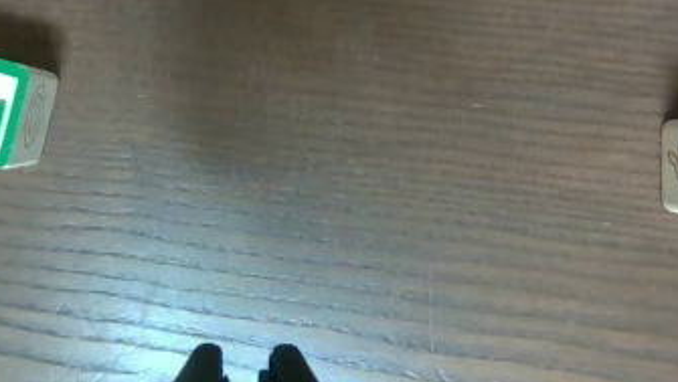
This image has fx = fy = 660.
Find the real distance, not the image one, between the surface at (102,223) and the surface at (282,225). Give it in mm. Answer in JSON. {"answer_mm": 59}
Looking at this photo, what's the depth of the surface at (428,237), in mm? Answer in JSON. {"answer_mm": 224}
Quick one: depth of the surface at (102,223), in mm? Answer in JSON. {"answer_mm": 209}
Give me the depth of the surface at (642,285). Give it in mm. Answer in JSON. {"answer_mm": 236}
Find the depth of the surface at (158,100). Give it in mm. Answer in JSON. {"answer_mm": 207}
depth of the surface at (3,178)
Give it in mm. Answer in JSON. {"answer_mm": 203}
